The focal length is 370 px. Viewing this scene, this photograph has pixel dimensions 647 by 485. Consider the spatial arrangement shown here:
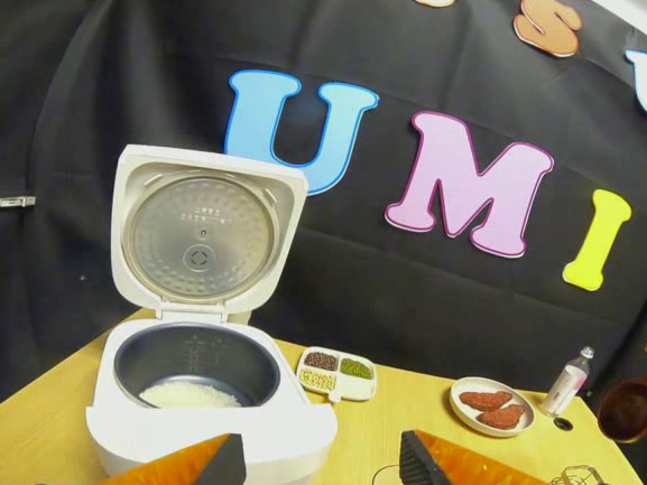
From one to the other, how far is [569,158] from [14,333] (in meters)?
1.50

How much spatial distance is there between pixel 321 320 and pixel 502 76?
791 mm

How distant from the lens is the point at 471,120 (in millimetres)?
707

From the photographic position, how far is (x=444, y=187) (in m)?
0.74

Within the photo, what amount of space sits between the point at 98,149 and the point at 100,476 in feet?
2.65

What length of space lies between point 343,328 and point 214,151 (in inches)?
21.74

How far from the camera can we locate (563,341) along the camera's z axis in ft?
2.54

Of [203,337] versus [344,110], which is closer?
[203,337]

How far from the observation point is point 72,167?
28.74 inches

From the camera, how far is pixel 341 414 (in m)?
0.55

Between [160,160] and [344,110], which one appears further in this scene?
[344,110]

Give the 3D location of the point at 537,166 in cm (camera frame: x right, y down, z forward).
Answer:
(49.0, -21.1, 70.6)

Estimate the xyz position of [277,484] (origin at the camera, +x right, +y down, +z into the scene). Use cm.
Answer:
(-4.1, 24.5, 25.1)

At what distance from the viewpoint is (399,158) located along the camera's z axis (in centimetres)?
74.2

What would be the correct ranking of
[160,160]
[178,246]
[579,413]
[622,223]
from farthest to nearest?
[622,223] > [579,413] > [178,246] > [160,160]

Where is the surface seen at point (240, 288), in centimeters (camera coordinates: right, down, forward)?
(-12.0, 7.4, 50.3)

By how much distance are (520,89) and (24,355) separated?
149.8 cm

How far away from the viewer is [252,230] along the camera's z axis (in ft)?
1.53

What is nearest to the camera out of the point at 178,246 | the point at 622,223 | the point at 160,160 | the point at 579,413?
the point at 160,160

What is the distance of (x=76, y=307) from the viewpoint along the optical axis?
81.1 cm

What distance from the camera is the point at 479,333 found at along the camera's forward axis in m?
0.79

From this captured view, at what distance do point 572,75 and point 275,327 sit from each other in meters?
1.06

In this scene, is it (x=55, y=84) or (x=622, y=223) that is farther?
(x=622, y=223)
